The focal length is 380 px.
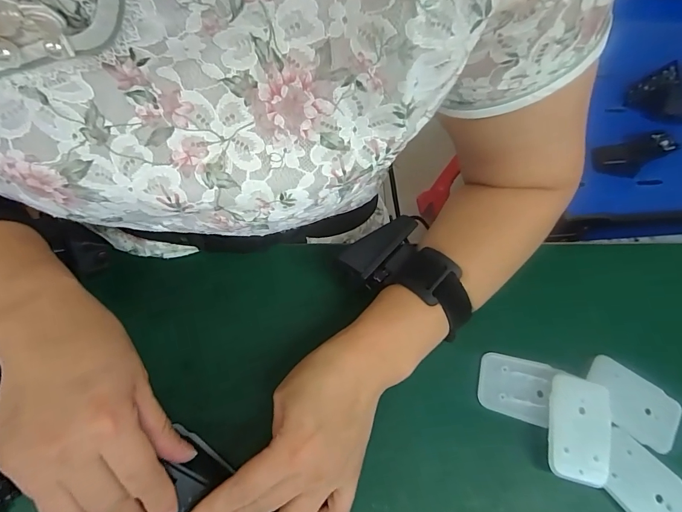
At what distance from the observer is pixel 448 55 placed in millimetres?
145

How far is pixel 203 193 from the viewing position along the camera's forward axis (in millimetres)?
178

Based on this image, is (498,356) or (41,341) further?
(498,356)

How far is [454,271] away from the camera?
9.95 inches

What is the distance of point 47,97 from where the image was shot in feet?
0.534

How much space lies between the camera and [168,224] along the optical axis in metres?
0.215

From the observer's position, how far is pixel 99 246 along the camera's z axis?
0.276 meters

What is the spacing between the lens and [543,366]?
0.290m

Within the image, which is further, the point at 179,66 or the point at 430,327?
the point at 430,327

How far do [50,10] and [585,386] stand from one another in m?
0.362

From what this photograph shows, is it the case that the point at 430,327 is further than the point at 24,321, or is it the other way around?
the point at 430,327

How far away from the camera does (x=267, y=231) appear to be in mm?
234

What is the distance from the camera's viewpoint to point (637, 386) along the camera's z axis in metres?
0.281

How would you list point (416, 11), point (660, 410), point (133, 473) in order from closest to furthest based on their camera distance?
point (416, 11) → point (133, 473) → point (660, 410)

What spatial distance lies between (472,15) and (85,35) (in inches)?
5.57

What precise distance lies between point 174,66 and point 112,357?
151 millimetres

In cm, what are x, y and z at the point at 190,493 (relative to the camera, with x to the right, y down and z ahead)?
(-9.1, 14.3, 22.3)

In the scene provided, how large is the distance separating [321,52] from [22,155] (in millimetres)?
137

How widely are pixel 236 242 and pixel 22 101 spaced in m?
0.174

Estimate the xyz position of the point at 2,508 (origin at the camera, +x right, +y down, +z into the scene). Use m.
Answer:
(-0.219, 0.163, 0.238)

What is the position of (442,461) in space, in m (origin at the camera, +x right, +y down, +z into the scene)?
(0.072, 0.148, 0.268)

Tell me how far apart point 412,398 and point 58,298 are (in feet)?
0.788

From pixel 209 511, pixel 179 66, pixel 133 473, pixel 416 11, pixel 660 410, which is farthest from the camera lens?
pixel 660 410
